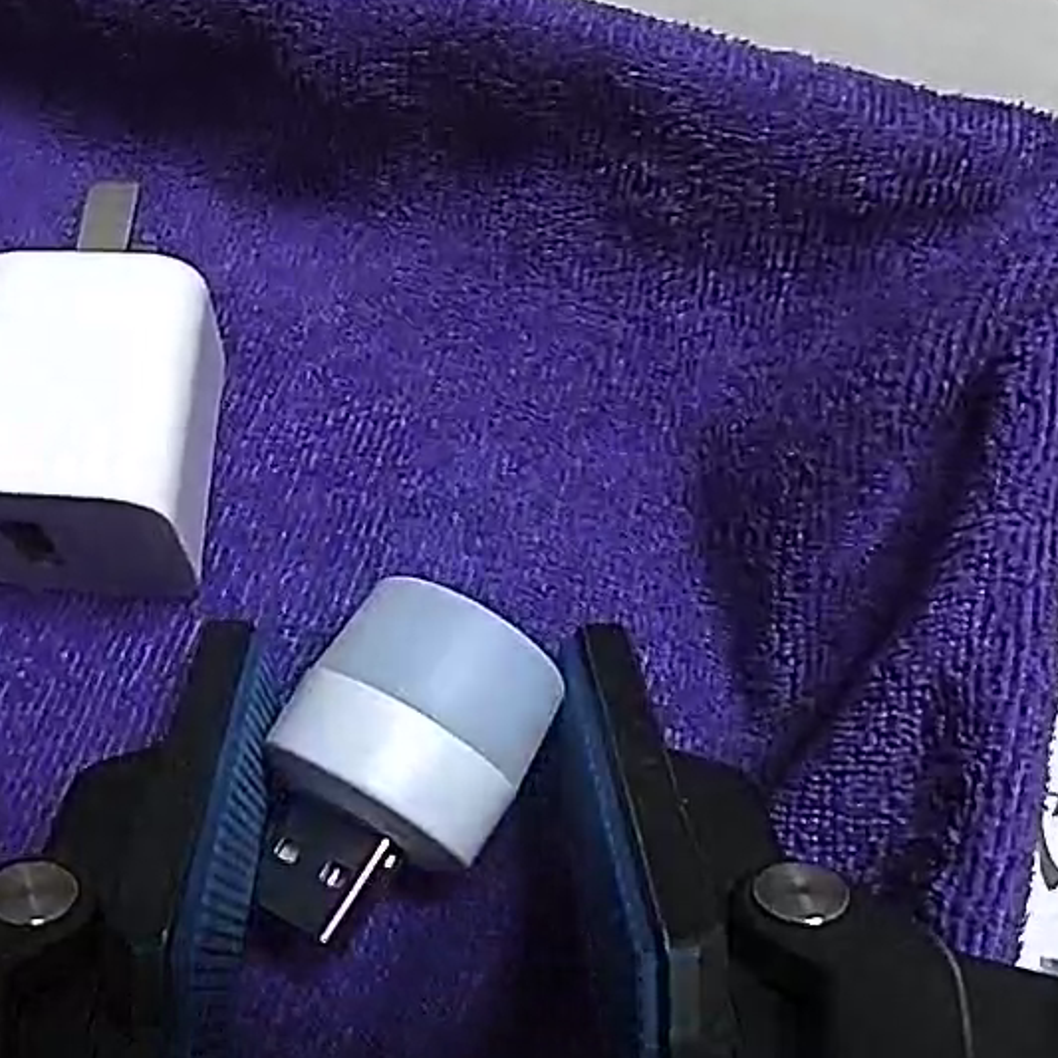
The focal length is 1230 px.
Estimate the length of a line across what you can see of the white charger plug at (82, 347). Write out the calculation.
Physical span ≈ 4.4 cm
Edge pixels: (57, 593), (99, 192)
Span in pixels = √((99 − 57)² + (593 − 192)²) = 403 px
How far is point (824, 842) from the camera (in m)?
0.10
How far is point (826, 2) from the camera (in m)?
0.19
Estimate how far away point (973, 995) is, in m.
0.07
